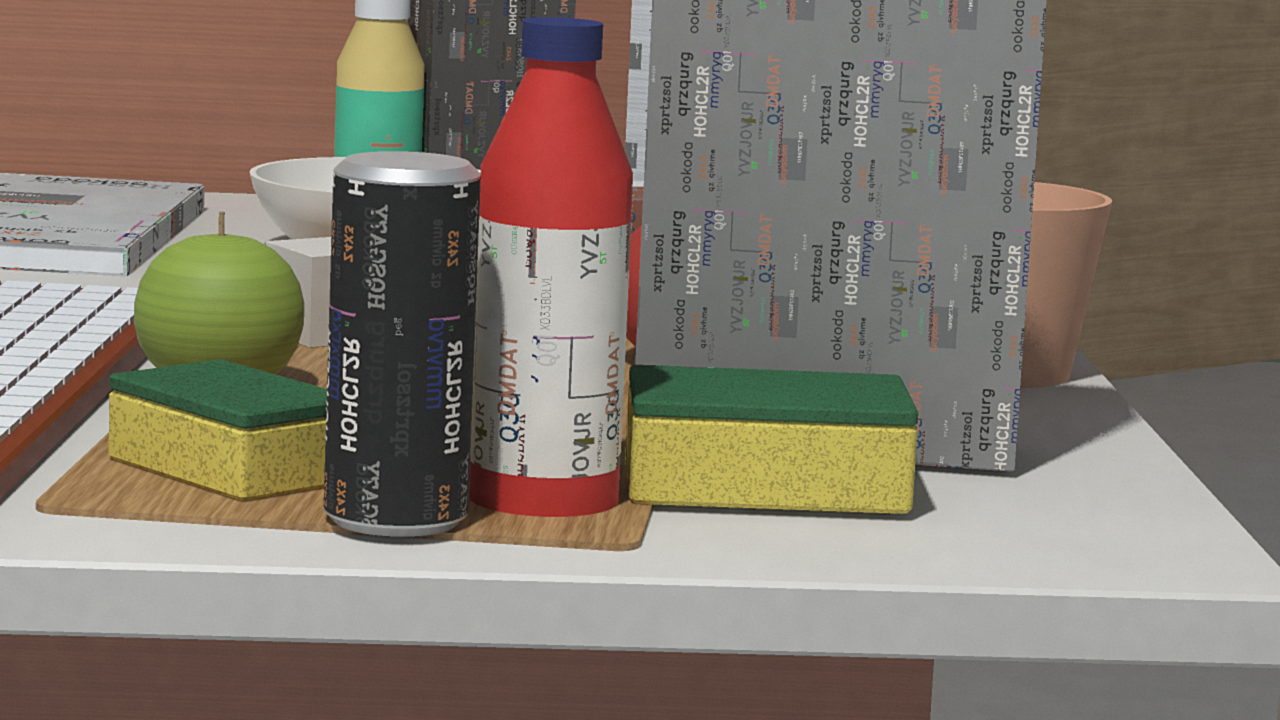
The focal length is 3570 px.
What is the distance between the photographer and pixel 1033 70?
4.612 feet

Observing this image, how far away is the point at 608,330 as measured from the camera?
132.5 centimetres

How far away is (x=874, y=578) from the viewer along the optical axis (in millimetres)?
1274

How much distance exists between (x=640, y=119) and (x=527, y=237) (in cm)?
70.4

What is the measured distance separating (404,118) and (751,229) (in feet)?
1.797

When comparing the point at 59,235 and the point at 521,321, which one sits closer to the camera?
the point at 521,321

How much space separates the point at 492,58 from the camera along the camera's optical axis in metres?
1.972

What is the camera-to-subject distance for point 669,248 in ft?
4.714

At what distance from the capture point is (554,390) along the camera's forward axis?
132.0cm

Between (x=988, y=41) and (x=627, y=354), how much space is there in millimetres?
299

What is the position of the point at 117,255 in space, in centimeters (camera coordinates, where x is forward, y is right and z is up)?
(178.9, -26.2, 5.2)

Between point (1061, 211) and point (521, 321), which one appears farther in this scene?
point (1061, 211)

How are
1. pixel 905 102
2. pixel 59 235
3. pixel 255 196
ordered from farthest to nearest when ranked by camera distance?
pixel 255 196, pixel 59 235, pixel 905 102

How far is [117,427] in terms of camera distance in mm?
1380

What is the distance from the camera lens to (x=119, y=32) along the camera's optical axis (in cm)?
210.4

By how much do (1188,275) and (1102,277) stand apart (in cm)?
21.1

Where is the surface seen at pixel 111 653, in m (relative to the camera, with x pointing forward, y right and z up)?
(2.179, -0.323, -0.179)

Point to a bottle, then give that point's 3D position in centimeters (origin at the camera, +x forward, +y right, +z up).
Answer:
(379,83), at (193.6, -14.1, 15.0)
